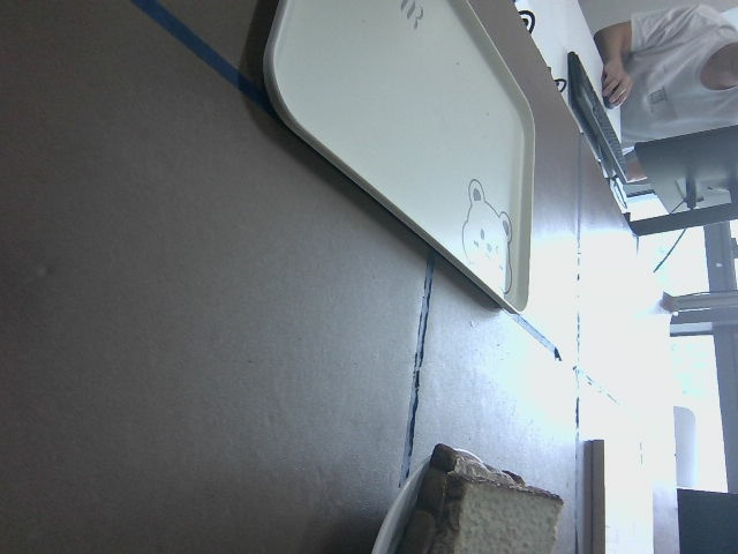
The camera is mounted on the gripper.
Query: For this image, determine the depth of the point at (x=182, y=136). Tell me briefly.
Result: Around 0.246 m.
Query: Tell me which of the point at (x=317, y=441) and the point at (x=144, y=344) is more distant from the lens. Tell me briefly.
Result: The point at (x=317, y=441).
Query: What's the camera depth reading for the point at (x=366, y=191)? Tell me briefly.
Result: Its depth is about 0.355 m.
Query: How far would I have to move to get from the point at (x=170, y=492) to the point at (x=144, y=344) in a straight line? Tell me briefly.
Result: Around 0.062 m.
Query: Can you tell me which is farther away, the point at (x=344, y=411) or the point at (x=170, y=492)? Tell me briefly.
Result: The point at (x=344, y=411) sits farther back.
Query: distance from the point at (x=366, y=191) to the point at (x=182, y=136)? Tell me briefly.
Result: ~0.137 m
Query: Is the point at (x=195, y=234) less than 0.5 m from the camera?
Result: Yes
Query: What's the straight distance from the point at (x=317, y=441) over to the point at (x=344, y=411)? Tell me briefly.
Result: 0.028 m or so.
